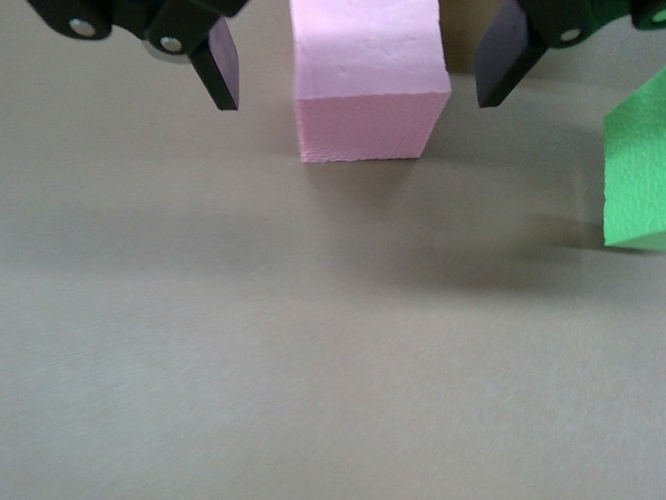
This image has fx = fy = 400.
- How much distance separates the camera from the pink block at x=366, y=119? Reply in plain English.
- In this image, the depth of the pink block at x=366, y=119 is roughly 16.5 centimeters.
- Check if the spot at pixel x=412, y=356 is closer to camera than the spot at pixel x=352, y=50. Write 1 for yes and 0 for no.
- 0
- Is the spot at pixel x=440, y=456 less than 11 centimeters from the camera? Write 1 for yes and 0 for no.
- 0
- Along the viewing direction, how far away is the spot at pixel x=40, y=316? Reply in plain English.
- Looking through the camera, the spot at pixel x=40, y=316 is about 19.2 centimeters away.
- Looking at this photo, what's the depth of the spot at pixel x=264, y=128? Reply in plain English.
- From the viewpoint of this photo, the spot at pixel x=264, y=128 is 21.1 centimeters away.
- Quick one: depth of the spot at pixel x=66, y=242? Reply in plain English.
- Judging by eye, the spot at pixel x=66, y=242 is 19.9 centimeters from the camera.
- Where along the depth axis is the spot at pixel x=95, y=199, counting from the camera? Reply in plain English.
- The estimated depth of the spot at pixel x=95, y=199 from the camera is 20.3 centimeters.
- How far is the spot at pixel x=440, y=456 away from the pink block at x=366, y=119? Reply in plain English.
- From the spot at pixel x=440, y=456 to the pink block at x=366, y=119 it is 15.1 centimeters.
